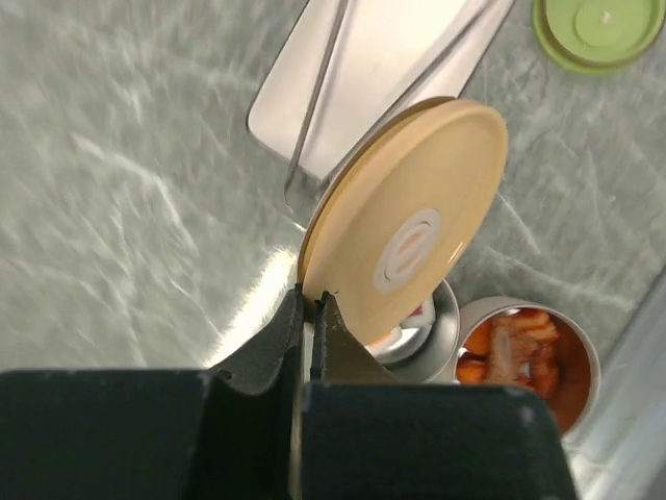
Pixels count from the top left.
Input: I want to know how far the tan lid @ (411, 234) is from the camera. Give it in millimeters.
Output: Roughly 166 millimeters.
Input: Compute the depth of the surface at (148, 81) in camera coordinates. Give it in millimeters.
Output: Around 385 millimeters.
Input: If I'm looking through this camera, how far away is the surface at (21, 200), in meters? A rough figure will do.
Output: 0.39 meters or so.
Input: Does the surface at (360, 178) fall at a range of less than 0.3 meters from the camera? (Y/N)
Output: Y
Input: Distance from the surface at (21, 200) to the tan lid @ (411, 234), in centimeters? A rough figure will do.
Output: They're about 40 centimeters apart.
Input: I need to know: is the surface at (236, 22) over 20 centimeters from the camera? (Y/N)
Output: Y
